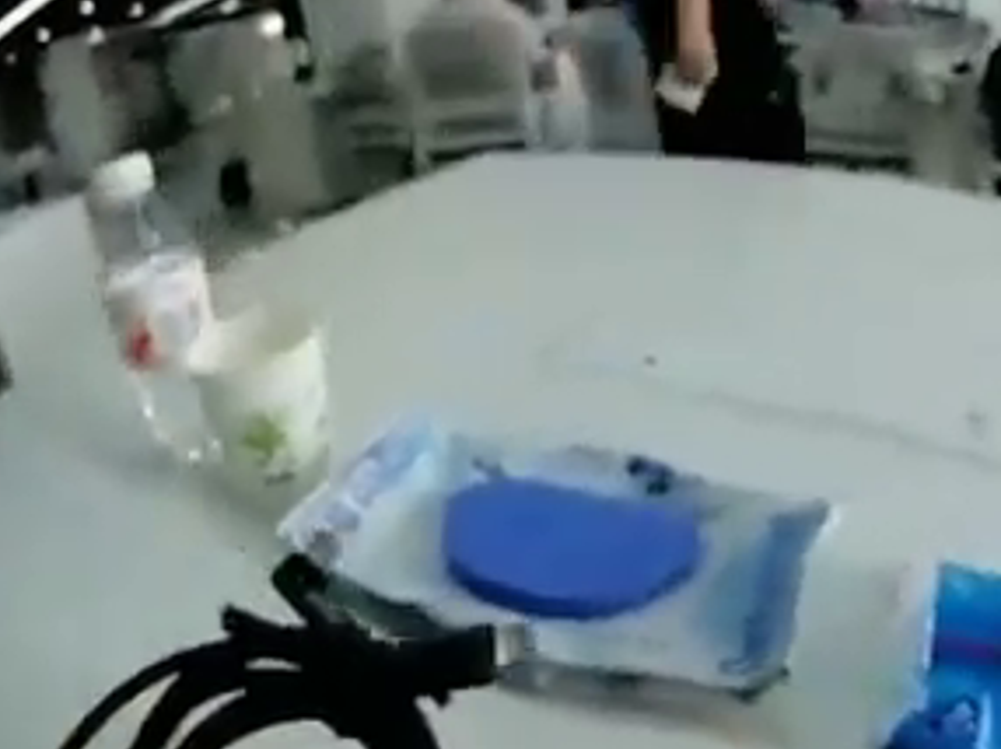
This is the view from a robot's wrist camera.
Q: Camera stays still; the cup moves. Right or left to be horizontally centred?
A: right
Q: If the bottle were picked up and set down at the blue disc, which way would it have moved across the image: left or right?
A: right
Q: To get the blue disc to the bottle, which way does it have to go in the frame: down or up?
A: up
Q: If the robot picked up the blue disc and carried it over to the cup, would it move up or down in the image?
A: up
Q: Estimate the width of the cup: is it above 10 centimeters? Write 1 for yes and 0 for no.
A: 0
